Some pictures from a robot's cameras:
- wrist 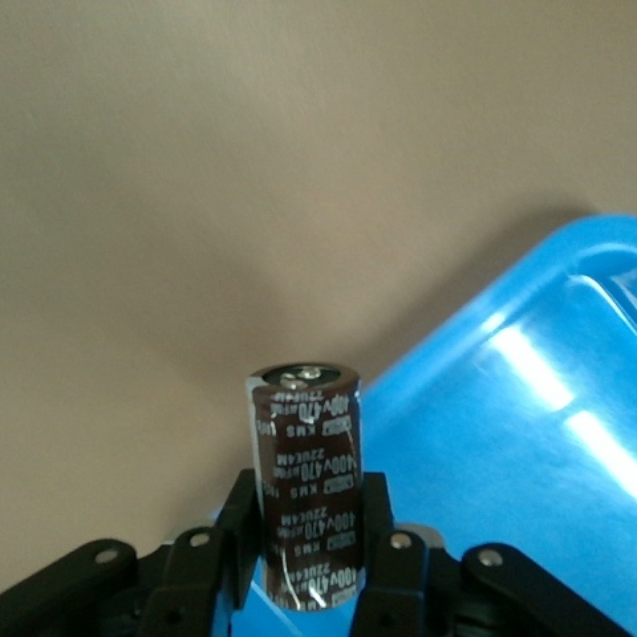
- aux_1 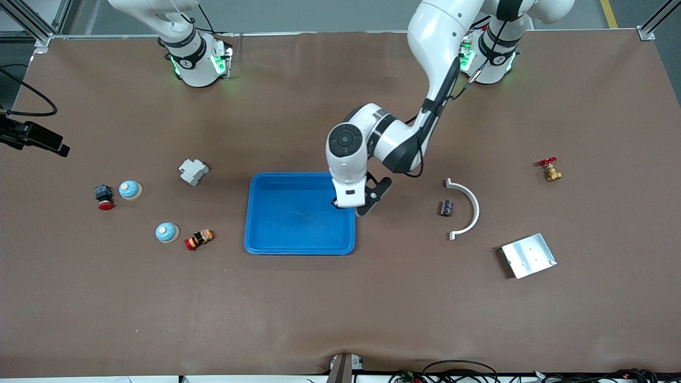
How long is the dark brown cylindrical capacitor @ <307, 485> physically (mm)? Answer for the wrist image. 63
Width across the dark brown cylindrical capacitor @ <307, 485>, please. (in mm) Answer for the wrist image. 26
